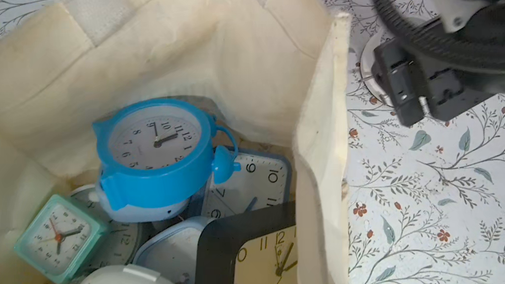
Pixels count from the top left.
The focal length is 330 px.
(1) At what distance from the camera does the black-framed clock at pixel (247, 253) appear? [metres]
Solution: Around 0.263 metres.
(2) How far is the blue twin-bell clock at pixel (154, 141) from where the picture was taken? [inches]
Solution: 11.9 inches or so.
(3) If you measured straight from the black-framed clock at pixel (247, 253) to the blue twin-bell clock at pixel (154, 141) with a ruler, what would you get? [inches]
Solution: Around 5.0 inches, point to point.
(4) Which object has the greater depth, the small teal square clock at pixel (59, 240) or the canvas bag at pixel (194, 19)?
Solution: The small teal square clock, I'd say.
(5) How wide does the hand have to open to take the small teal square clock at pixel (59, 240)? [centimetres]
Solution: About 6.1 centimetres.
